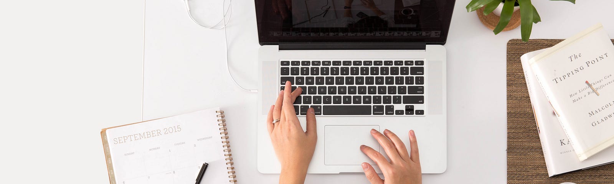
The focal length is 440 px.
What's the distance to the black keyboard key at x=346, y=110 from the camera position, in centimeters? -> about 82.9 cm
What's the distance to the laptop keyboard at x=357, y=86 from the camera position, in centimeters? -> about 83.4 cm
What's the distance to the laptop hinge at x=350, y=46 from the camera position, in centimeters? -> about 84.8 cm
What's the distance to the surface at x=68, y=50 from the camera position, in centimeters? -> about 90.2 cm
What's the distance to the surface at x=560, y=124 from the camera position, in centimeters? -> about 82.1 cm
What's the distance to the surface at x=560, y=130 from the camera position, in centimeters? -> about 82.1 cm
